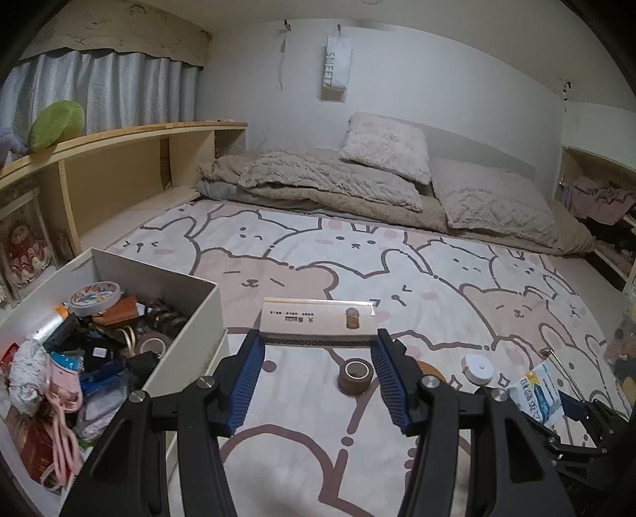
What's the distance from my viewpoint to the spot at pixel (187, 213)?
=> roughly 685 millimetres
What's nearer the camera in this picture, the spot at pixel (301, 430) or the spot at pixel (364, 88)?
=> the spot at pixel (301, 430)
Work out how far the spot at pixel (256, 407) is from the camera's viewpoint.
=> roughly 248 millimetres
Pick the nearer of the spot at pixel (323, 477) and the spot at pixel (334, 199).
=> the spot at pixel (323, 477)
Depth to the spot at pixel (456, 210), please.
=> roughly 788 millimetres
Roughly how far is the spot at pixel (364, 88) from the spot at pixel (301, 430) in the actual scene?
=> roughly 1311 millimetres
